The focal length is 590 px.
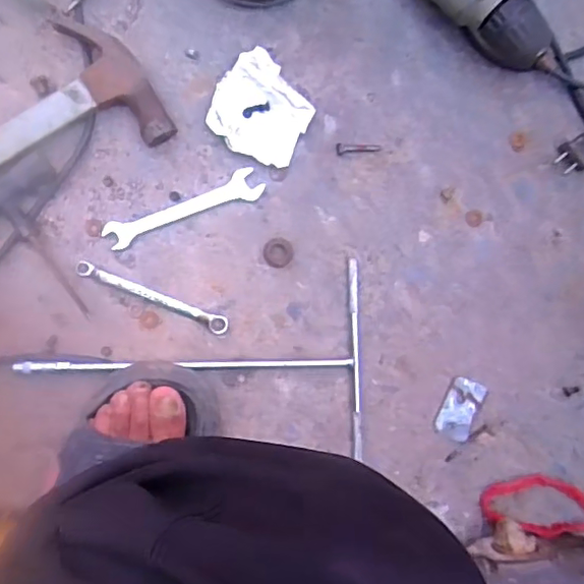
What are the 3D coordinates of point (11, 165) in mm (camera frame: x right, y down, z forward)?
(-234, -106, 495)

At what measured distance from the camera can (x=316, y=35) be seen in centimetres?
51.8

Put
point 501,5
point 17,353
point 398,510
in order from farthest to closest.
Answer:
point 17,353
point 501,5
point 398,510

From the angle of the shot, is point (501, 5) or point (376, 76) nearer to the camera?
point (501, 5)

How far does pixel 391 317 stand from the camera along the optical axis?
1.719ft

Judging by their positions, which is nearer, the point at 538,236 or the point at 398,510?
the point at 398,510

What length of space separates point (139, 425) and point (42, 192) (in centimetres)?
21.5

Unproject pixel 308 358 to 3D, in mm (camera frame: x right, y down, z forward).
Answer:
(15, 60, 530)

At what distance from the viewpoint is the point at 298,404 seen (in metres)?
0.53

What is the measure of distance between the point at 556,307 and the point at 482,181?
13.1cm

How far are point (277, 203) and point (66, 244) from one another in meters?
0.18

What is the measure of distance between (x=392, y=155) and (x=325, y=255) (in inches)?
4.21

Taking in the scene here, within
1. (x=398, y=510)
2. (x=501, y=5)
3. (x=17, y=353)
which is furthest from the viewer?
(x=17, y=353)

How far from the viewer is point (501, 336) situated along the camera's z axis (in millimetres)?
530

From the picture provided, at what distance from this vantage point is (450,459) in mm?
529

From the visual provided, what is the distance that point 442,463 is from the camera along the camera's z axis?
529 mm

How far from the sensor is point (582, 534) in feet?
1.72

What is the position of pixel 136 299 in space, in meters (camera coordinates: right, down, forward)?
(-0.135, 0.007, 0.516)

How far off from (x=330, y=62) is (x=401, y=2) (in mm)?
84

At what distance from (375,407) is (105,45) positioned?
15.18 inches

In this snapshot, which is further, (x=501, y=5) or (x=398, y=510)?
(x=501, y=5)

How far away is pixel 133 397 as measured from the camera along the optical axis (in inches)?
18.82

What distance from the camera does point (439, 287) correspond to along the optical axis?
0.53 m
